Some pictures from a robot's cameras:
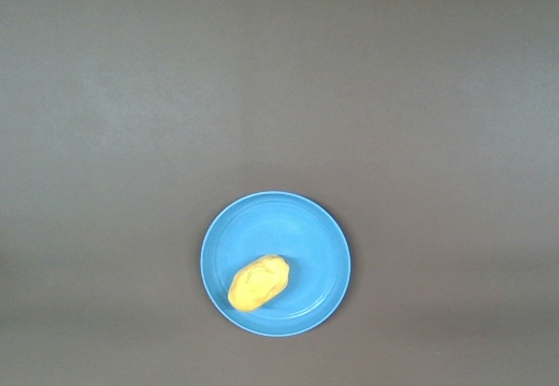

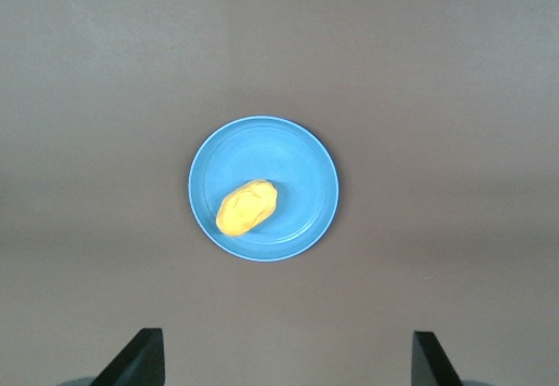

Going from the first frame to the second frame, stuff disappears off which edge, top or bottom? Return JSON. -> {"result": "top"}
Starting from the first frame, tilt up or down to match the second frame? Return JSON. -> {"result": "down"}
